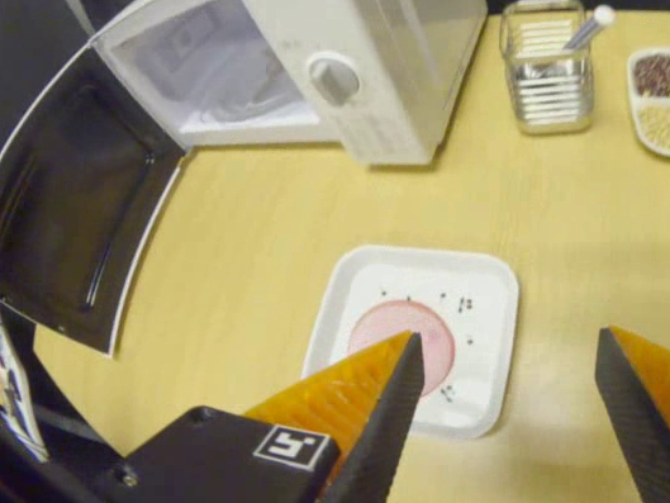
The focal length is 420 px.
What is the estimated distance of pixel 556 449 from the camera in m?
0.204

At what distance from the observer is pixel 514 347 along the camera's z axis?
0.249 meters

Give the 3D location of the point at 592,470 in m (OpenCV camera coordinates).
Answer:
(0.135, 0.168, 0.185)

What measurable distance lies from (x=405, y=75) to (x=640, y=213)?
216 millimetres

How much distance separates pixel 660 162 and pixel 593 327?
0.169 metres

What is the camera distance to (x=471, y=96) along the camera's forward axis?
374 mm

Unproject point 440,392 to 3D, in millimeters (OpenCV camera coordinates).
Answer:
(61, 109, 255)

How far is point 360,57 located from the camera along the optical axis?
9.61 inches

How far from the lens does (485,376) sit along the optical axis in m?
0.245

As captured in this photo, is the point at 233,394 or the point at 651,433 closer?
the point at 651,433

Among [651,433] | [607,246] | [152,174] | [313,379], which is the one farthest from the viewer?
[152,174]

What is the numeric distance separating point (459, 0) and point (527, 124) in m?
0.176

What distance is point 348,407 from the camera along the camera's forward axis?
4.28 inches

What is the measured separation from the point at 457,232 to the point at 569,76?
17.8 cm

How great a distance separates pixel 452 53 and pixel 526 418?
36.2 centimetres

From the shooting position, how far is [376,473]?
9.2 centimetres

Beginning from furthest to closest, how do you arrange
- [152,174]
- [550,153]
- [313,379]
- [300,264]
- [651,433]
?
[152,174] → [300,264] → [550,153] → [313,379] → [651,433]

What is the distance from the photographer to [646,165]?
0.248 m

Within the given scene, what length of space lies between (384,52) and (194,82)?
1.297 ft

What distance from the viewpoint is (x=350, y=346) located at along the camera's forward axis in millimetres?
304

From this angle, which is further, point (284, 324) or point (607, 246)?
point (284, 324)

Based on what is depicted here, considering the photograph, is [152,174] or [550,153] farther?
[152,174]

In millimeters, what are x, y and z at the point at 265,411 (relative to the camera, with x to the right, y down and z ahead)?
(-24, 51, 108)
